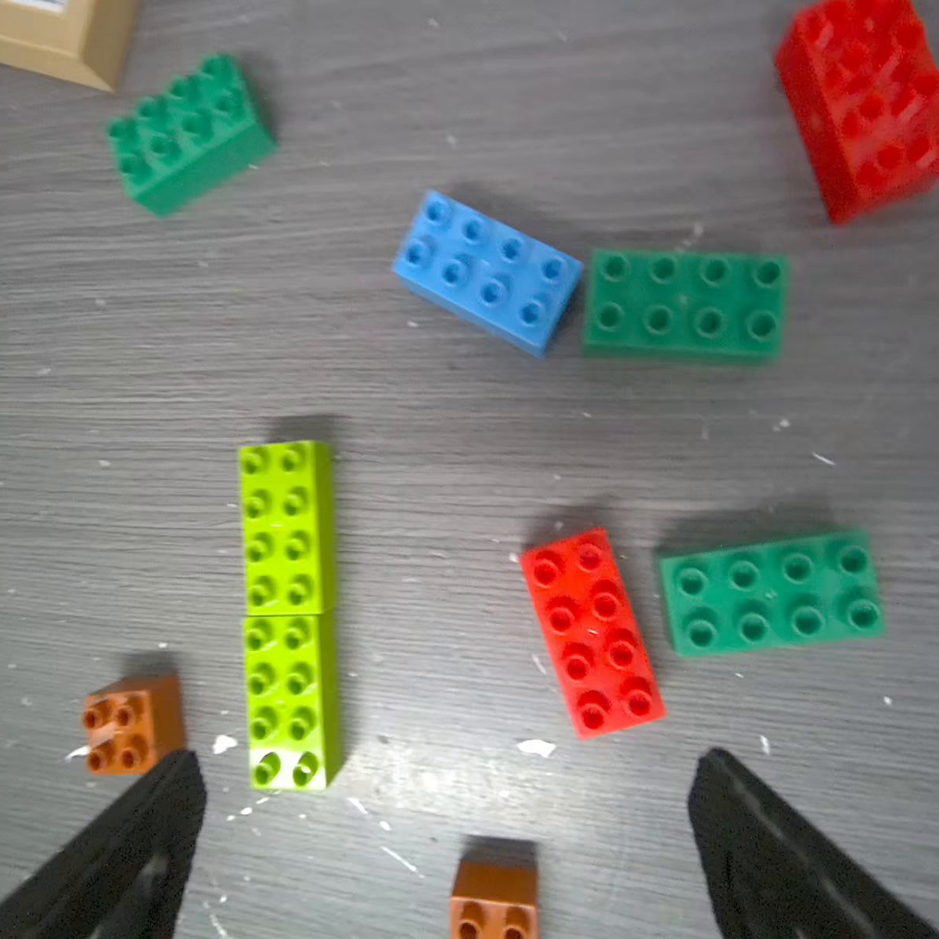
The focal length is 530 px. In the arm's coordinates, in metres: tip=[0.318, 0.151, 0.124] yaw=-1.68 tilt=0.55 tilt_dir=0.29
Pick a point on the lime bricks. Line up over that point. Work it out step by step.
Lime bricks: pixel (293, 612)
Spot straight below the gripper: (527, 625)
Offset right in the image ~ -0.087 m
Offset up in the image ~ 0.005 m
Image right, in the arm's axes = (cos(yaw), sin(yaw)) = (cos(-1.68), sin(-1.68)) = (-0.109, -0.994)
Image up, in the arm's axes = (-sin(yaw), cos(yaw)) = (0.994, -0.109)
Move = offset right * image right + offset up * image up = -0.087 * (-0.109, -0.994) + 0.005 * (0.994, -0.109) = (0.014, 0.086) m
New position = tip + move = (0.318, 0.151) + (0.014, 0.086) = (0.332, 0.237) m
Distance to move = sqrt(0.014**2 + 0.086**2) = 0.087 m
Lined up already (within 0.02 m)? 0.087 >= 0.02, so no
